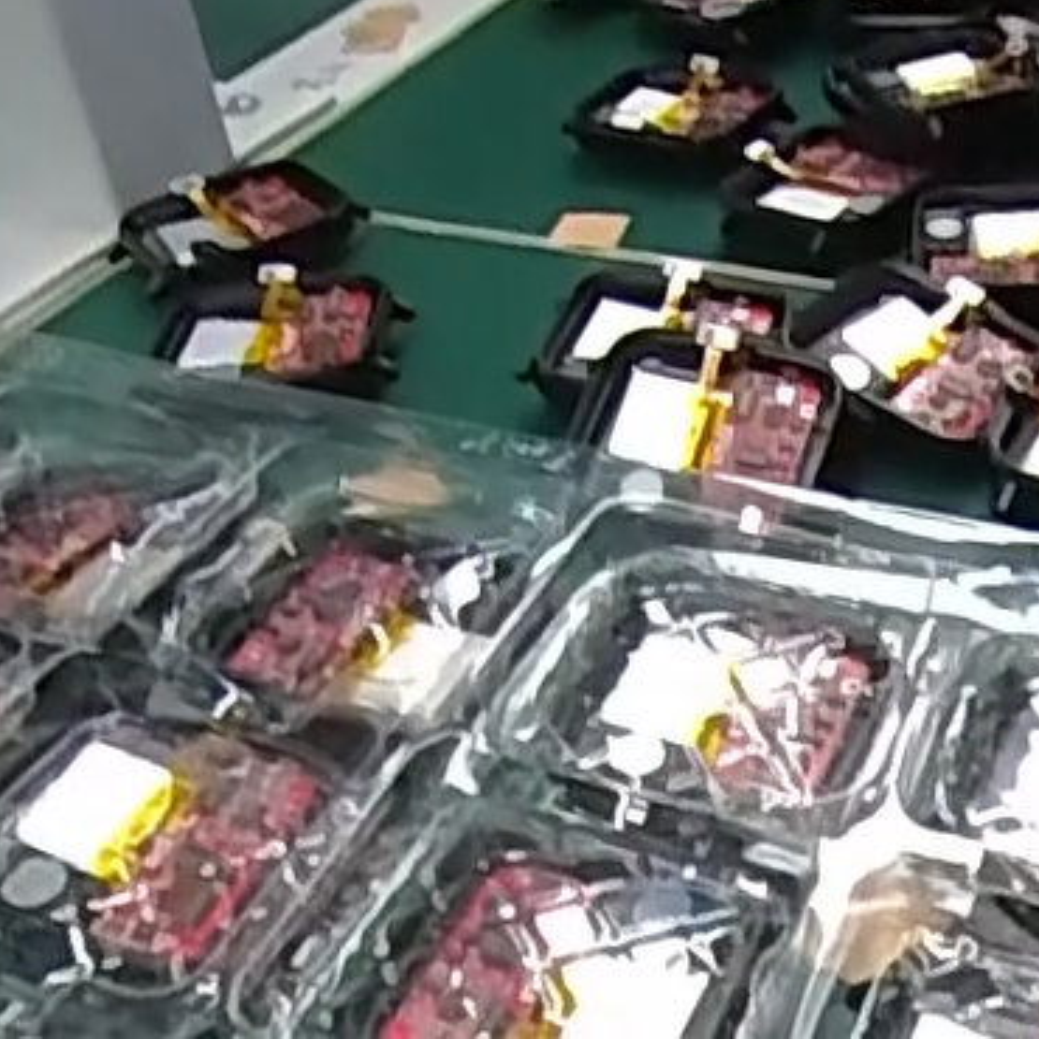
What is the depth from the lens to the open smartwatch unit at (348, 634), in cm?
23.8
